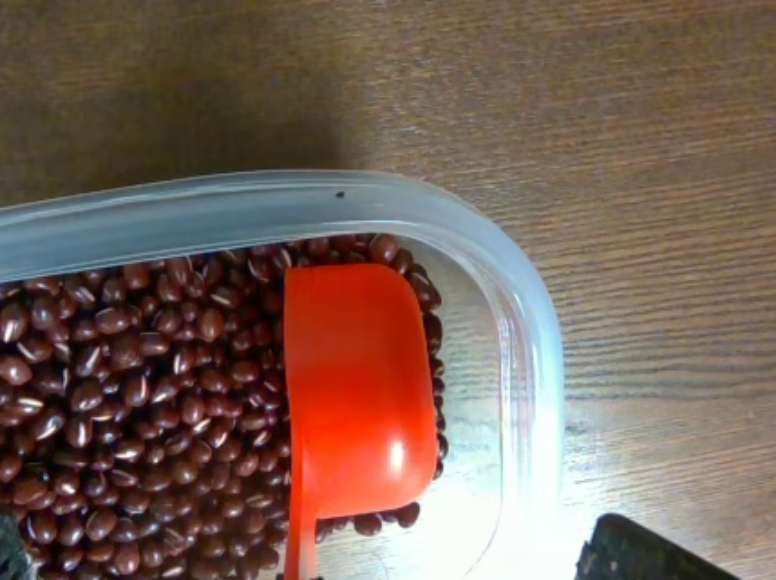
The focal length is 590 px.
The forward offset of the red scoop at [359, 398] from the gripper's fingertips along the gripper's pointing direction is 3.3cm.
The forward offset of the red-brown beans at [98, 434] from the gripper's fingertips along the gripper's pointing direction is 3.9cm.
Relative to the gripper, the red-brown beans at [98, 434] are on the left.
